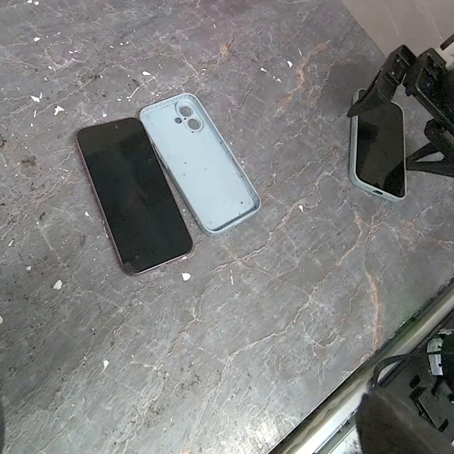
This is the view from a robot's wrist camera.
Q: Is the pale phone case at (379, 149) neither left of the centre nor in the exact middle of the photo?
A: yes
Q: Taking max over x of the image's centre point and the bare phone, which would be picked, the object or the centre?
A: the centre
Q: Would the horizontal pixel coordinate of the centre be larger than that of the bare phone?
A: yes
